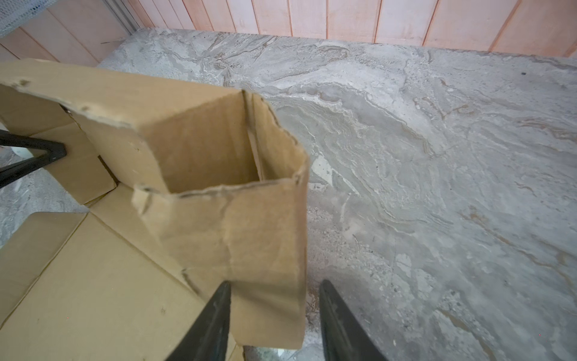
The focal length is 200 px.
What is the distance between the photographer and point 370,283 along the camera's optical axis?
168mm

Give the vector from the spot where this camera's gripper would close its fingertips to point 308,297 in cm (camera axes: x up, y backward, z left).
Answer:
(-4.8, -8.1, -3.1)

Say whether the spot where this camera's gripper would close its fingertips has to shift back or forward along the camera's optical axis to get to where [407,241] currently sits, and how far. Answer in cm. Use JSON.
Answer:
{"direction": "forward", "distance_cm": 8.1}

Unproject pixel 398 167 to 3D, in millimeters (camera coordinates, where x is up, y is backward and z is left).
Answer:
(8, -207, -128)

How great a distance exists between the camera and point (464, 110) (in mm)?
217

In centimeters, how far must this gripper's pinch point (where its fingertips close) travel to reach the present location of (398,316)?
12.3

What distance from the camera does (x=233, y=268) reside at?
83 millimetres

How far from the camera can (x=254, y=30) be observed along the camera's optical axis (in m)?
0.412

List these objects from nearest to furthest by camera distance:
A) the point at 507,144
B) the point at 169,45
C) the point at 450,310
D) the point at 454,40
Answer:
the point at 450,310 → the point at 507,144 → the point at 454,40 → the point at 169,45

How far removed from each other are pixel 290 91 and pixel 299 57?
76 millimetres

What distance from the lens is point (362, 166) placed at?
0.714 feet

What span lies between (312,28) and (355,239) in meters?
0.332

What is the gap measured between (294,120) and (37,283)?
0.354 m

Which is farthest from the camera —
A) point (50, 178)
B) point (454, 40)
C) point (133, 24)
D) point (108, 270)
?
point (133, 24)

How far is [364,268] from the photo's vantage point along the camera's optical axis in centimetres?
17.4

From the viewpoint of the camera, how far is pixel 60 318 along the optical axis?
8.25 inches

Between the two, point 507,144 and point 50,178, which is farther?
point 50,178

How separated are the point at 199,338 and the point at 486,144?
275 mm

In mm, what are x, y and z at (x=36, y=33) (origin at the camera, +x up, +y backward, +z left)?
(329, -496, 583)

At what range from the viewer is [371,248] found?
18.0cm

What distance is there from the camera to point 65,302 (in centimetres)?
21.7

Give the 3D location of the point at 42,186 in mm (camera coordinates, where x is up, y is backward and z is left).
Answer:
(-18, -353, 406)

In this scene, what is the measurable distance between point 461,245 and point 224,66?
1.343 feet

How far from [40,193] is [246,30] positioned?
1.538 ft

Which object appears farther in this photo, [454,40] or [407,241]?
[454,40]

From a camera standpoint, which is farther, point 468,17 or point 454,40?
point 454,40

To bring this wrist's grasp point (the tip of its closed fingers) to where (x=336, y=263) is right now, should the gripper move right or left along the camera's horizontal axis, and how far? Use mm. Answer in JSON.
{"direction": "right", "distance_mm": 57}
